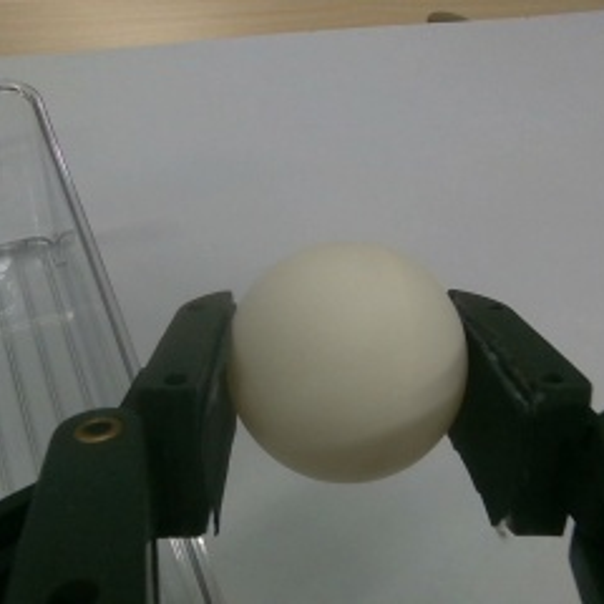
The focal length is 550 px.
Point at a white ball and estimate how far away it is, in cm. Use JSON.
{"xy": [348, 368], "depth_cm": 6.9}
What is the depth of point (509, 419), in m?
0.06
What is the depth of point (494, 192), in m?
0.30
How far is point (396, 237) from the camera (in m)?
0.27
